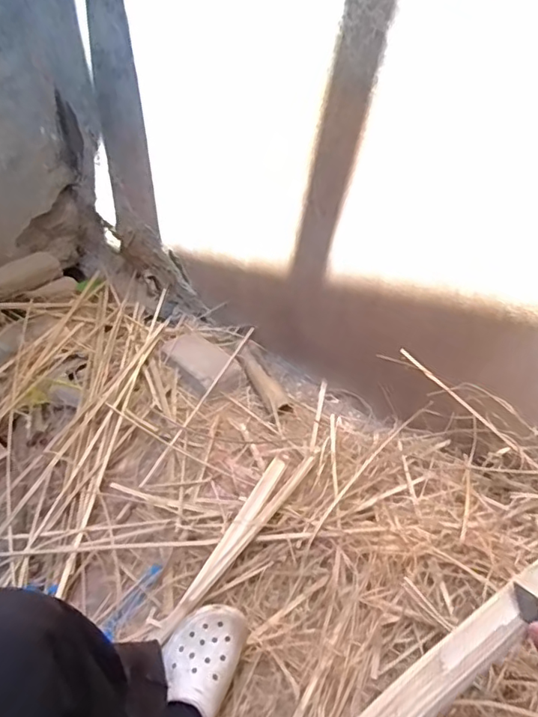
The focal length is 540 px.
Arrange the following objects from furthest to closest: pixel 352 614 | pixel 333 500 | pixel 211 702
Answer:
pixel 333 500 → pixel 352 614 → pixel 211 702

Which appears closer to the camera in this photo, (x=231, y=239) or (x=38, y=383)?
(x=38, y=383)

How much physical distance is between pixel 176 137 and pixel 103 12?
293 mm

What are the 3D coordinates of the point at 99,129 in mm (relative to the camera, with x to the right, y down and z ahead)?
(-437, -592, 1377)

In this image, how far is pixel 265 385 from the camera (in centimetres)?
124.6

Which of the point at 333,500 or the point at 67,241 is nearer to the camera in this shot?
the point at 333,500

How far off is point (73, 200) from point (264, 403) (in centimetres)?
88.2

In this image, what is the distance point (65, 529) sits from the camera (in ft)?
3.256

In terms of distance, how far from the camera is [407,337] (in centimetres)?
102.4

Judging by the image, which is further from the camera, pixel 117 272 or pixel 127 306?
pixel 117 272

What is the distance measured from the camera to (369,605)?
844 mm

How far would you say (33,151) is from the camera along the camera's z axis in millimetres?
1429

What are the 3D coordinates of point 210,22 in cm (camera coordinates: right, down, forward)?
(-13.0, -75.8, 118.5)

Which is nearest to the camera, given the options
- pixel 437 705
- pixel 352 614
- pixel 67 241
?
pixel 437 705

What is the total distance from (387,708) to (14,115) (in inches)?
58.04

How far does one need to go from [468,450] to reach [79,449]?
0.778 m

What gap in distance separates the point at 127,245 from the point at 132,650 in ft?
3.786

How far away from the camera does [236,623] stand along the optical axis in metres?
0.795

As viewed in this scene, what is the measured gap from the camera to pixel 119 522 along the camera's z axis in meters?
1.037

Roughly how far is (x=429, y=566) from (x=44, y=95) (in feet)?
4.517

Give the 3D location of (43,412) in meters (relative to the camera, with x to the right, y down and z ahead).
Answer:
(-0.504, 0.120, 1.220)

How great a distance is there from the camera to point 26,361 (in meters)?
1.315

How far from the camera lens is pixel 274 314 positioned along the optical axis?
1291 millimetres
